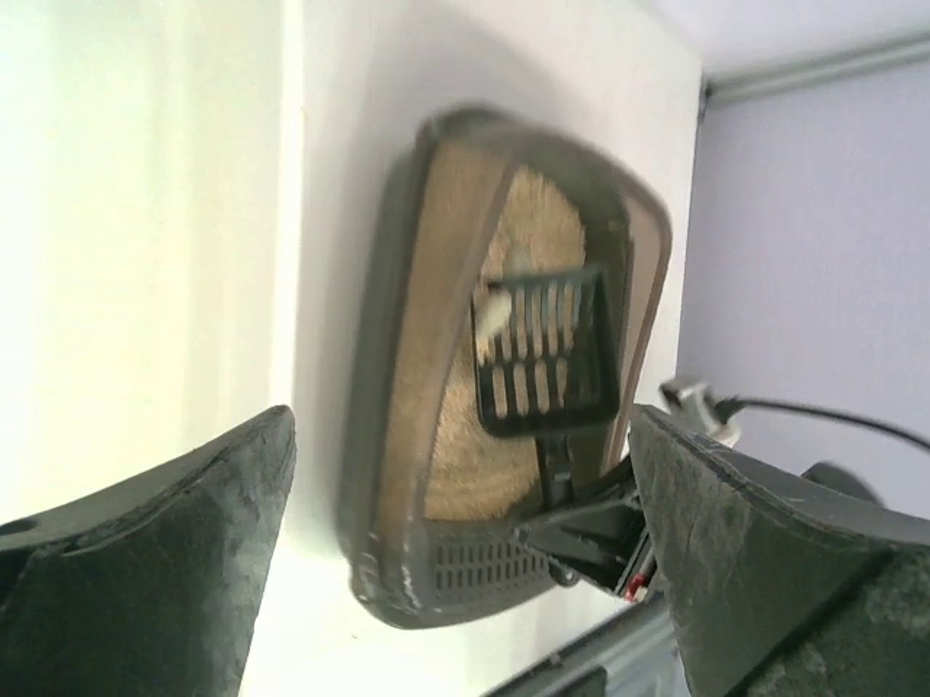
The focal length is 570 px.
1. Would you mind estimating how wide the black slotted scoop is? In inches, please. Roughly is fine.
4
